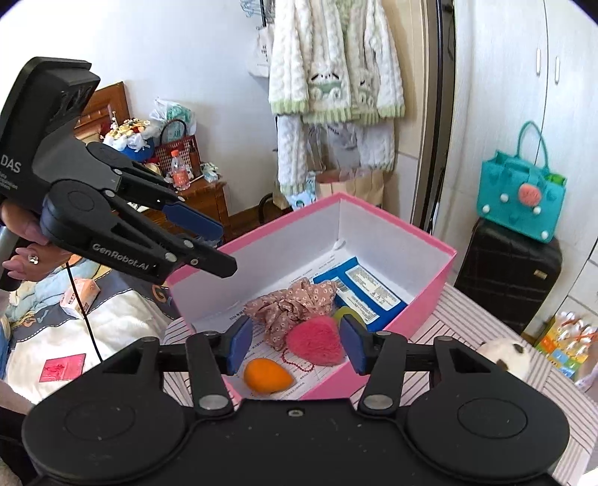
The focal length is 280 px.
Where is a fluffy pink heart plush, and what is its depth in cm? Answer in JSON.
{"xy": [314, 340], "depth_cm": 29.3}
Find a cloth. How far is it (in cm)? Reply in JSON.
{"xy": [281, 309], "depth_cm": 32.2}
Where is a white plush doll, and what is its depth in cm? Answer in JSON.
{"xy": [505, 351], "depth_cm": 22.3}
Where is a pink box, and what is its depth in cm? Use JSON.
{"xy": [310, 240], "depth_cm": 41.0}
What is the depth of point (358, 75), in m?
0.835
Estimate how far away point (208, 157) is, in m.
1.322
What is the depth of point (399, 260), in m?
0.361
